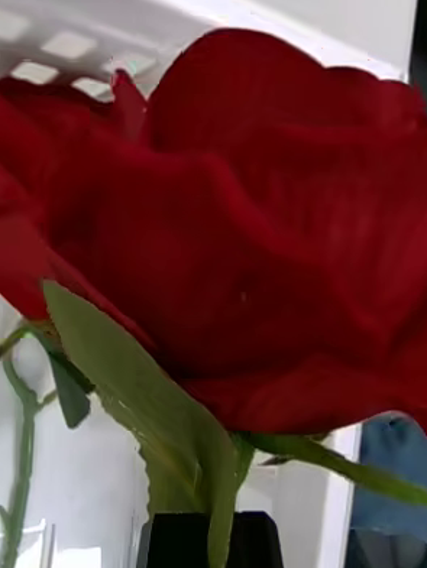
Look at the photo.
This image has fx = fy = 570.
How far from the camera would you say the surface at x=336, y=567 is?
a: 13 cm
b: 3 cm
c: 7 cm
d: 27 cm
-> d
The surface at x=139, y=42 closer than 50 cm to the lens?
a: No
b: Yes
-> b
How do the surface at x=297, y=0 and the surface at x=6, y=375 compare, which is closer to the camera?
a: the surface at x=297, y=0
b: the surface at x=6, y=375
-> b
